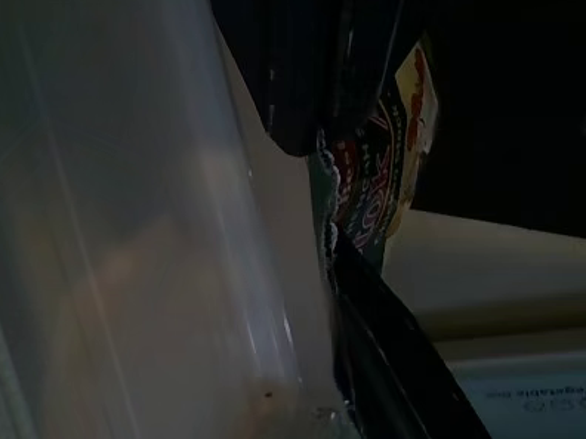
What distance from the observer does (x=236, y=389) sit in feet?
1.534

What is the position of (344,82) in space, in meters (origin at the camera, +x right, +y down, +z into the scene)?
(0.007, -0.019, 0.082)

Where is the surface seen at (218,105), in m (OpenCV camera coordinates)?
(-0.060, -0.091, 0.468)

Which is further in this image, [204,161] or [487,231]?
[487,231]

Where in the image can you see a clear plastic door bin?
(133, 246)

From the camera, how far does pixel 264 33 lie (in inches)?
2.94

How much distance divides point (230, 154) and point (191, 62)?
0.257ft

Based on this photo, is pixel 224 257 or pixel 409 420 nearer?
pixel 409 420

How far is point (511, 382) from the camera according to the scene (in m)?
0.692

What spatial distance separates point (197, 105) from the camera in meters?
0.460

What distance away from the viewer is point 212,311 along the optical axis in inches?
17.51

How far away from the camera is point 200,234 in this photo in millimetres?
443

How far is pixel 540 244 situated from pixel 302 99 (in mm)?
718

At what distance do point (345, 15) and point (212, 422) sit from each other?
39.7 cm

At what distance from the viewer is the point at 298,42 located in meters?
0.075

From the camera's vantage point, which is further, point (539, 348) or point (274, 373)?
point (539, 348)

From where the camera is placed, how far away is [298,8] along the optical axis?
7.1 centimetres

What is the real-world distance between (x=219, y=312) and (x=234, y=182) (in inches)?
4.09
